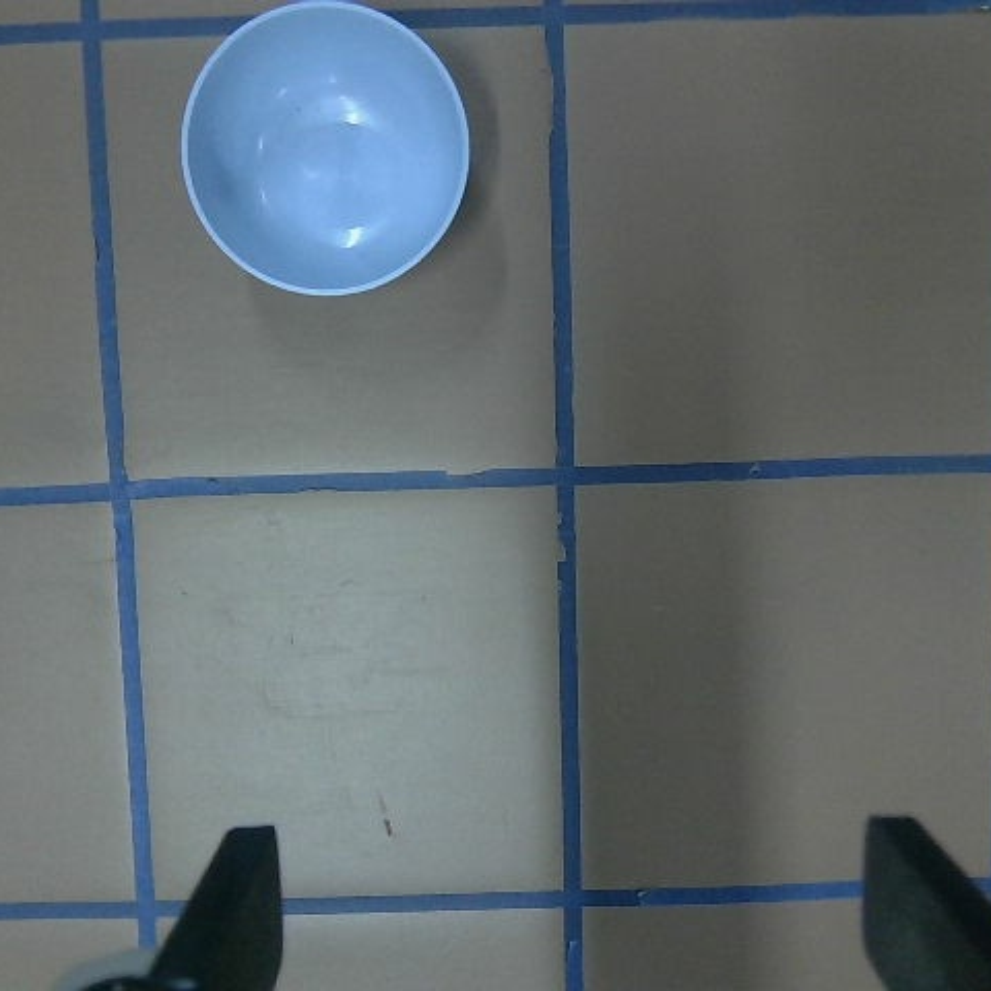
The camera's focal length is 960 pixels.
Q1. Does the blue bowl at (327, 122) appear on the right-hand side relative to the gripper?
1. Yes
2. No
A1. 2.

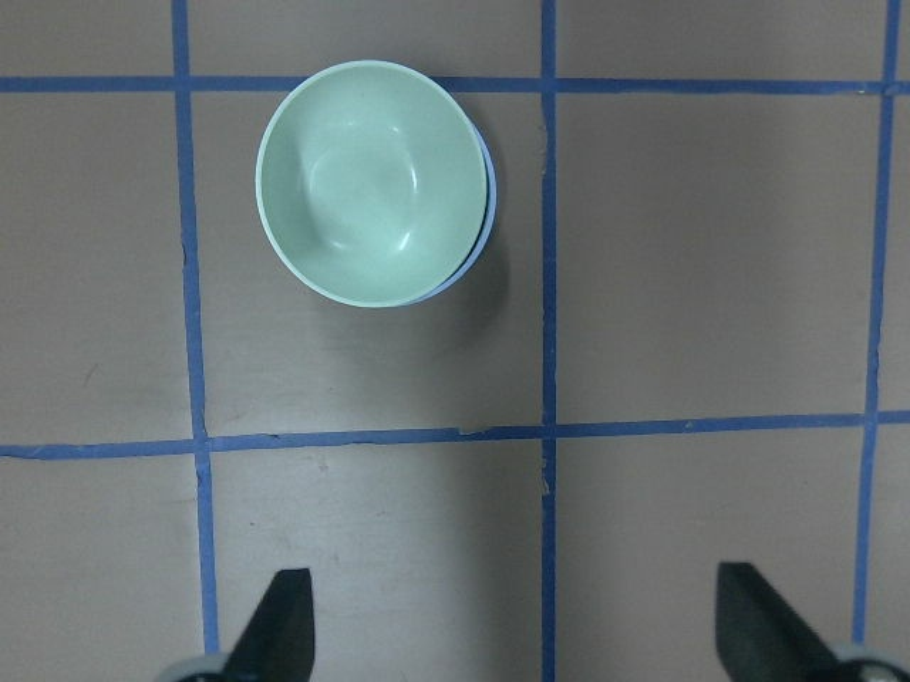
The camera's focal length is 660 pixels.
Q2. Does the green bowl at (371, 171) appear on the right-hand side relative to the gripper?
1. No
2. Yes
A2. 1.

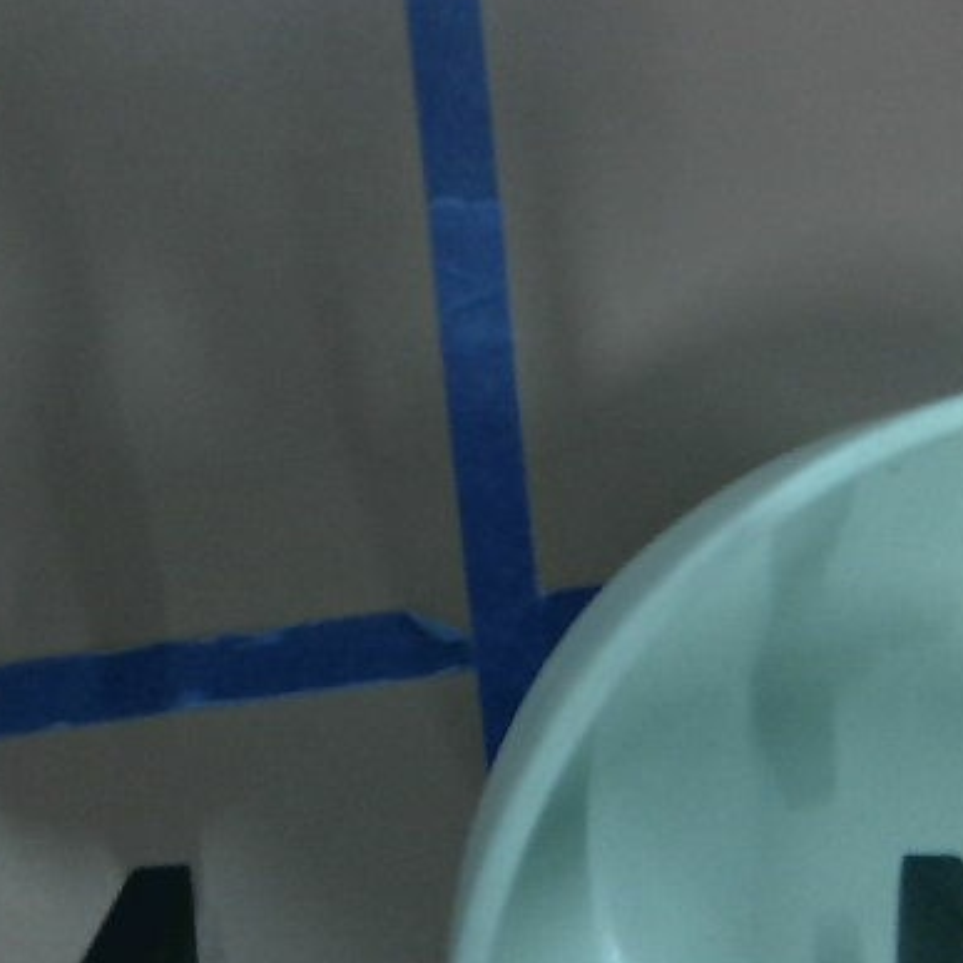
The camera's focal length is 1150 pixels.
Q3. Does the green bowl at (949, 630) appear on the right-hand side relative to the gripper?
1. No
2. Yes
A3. 2.

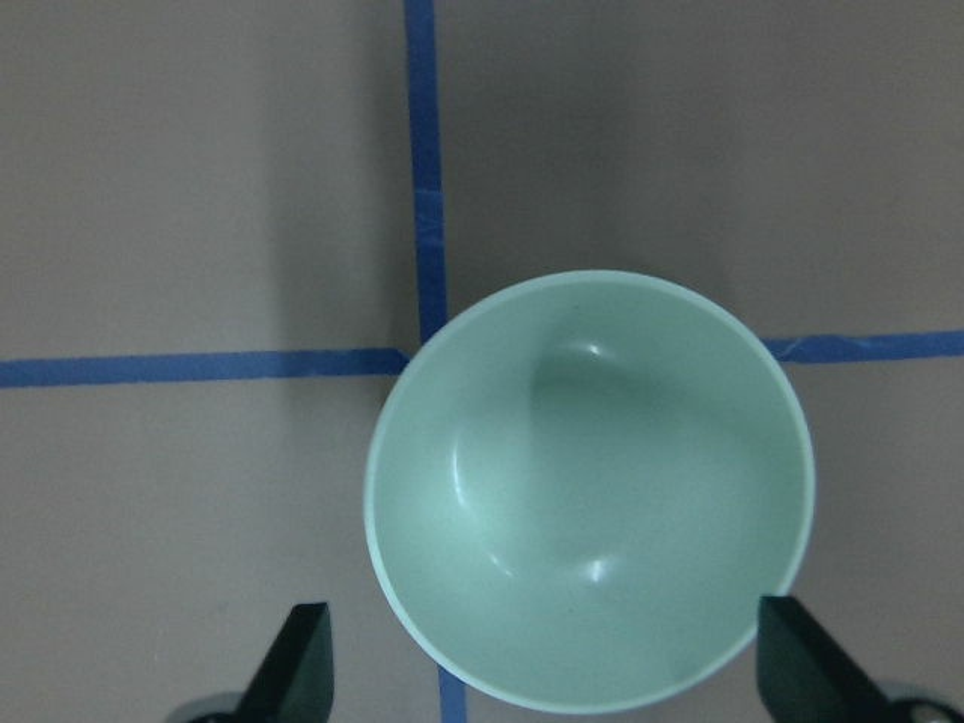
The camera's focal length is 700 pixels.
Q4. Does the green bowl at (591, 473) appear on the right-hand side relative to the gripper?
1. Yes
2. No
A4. 1.

